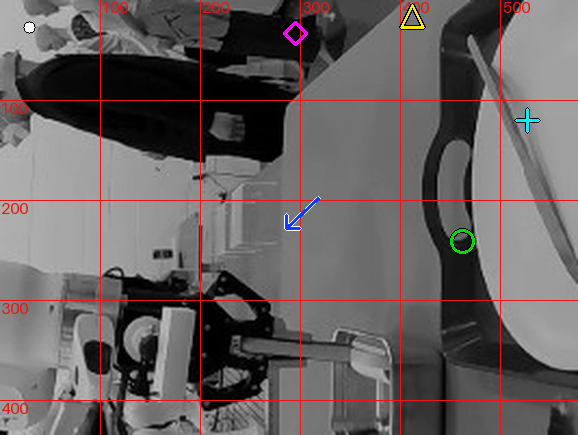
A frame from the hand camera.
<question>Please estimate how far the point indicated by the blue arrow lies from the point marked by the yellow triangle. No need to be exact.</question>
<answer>Around 578 millimeters.</answer>
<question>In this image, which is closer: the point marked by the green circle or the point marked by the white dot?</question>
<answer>Going with the point marked by the green circle.</answer>
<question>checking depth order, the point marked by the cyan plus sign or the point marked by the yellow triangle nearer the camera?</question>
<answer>The point marked by the cyan plus sign.</answer>
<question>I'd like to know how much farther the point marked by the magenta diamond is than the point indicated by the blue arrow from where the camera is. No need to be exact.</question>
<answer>Roughly 2614 millimeters.</answer>
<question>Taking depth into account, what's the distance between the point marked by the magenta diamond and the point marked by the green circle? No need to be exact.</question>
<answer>The distance is about 3438 millimeters.</answer>
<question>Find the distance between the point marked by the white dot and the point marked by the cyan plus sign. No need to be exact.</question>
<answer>About 4379 millimeters apart.</answer>
